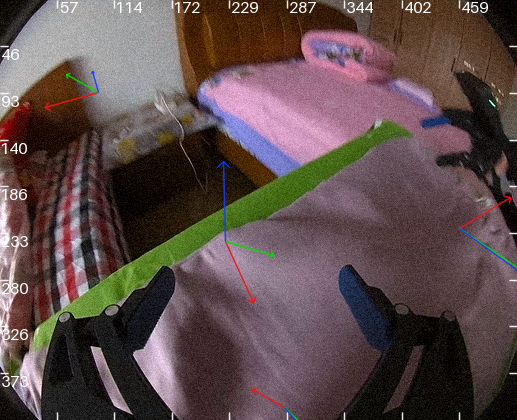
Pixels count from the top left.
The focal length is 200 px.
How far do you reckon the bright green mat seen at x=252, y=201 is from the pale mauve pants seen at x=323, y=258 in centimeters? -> 10.0 cm.
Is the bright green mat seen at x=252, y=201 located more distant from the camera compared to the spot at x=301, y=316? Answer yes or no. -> Yes.
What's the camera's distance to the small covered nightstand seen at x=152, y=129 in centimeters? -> 71.0 cm.
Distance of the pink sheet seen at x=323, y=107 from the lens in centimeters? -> 58.1 cm.
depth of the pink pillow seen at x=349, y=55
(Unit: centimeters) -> 81.3 cm.
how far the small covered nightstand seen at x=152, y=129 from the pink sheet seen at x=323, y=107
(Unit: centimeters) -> 68.0 cm.
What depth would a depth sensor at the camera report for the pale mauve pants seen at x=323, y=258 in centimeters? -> 15.5 cm.
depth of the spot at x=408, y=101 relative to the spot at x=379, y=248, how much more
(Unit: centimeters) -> 67.2 cm.
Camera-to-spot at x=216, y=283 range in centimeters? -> 14.9 cm.
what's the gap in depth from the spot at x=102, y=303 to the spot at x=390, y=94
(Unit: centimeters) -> 69.9 cm.
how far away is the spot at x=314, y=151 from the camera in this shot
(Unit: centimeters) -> 54.1 cm.
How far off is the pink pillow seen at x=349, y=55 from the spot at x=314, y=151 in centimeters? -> 89.6 cm.
